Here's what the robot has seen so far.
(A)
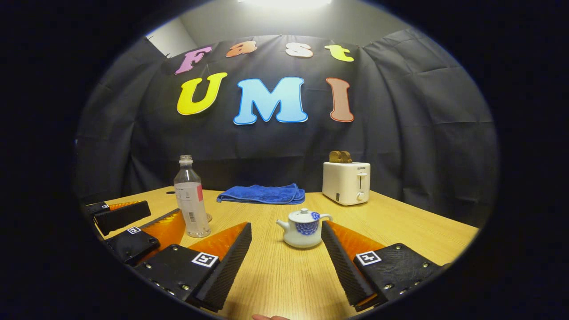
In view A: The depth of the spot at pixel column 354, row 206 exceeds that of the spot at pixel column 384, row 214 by 0.11 metres.
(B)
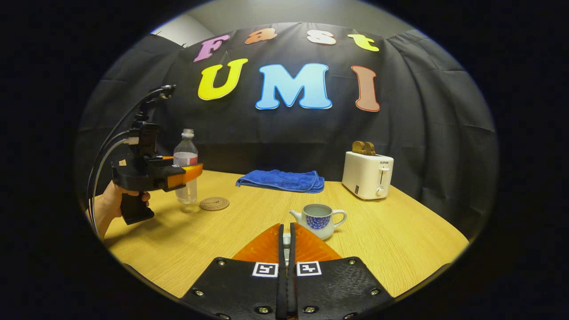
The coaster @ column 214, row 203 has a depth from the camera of 0.36 metres.
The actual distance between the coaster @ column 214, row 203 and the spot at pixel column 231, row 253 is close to 0.21 metres.
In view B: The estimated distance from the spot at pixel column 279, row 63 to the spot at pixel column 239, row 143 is 0.52 metres.
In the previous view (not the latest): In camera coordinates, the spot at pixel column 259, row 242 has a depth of 0.25 metres.
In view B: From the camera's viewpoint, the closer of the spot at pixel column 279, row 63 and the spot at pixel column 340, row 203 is the spot at pixel column 340, row 203.
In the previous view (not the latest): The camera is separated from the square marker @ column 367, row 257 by 0.06 metres.
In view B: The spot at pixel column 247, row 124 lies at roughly 0.63 metres from the camera.
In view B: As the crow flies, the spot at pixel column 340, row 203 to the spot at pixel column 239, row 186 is 0.38 metres.
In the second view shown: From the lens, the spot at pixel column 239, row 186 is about 0.53 metres away.
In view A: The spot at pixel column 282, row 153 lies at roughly 0.64 metres from the camera.
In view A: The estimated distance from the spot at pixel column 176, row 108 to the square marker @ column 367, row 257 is 0.94 metres.
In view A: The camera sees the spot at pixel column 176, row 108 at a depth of 0.57 metres.
